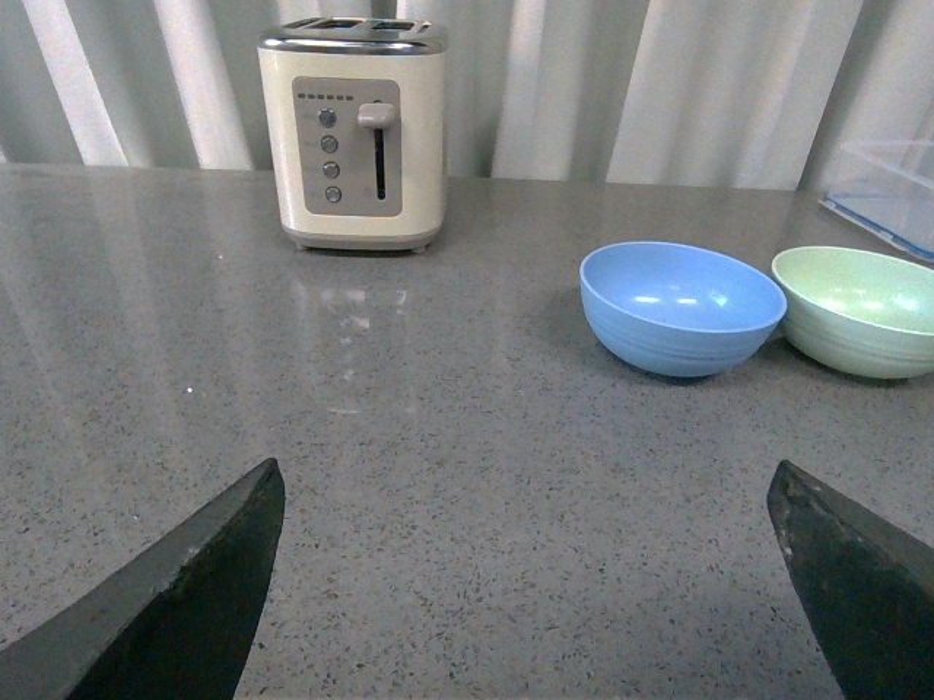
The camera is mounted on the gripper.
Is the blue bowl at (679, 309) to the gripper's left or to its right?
Right.
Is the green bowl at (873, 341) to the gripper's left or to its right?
Right.
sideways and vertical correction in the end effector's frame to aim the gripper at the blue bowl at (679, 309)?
Right 15.3 cm, down 11.9 cm.
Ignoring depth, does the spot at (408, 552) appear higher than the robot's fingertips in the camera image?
No.
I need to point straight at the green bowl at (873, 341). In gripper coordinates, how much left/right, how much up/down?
Right 24.3 cm, down 10.0 cm.
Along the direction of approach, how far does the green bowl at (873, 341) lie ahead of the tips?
23.7 cm.
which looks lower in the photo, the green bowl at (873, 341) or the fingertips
The fingertips.
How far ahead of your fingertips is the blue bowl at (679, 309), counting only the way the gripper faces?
32.2 cm.
